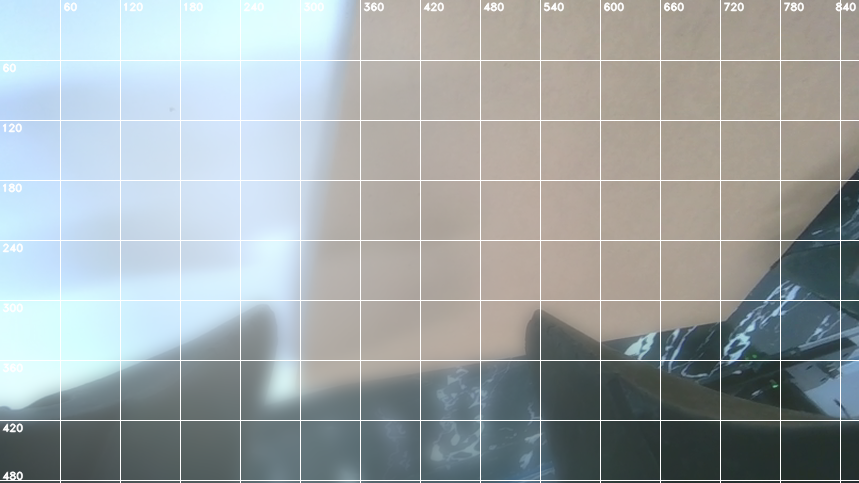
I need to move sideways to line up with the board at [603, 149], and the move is 82 mm right.
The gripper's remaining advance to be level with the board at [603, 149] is 71 mm.
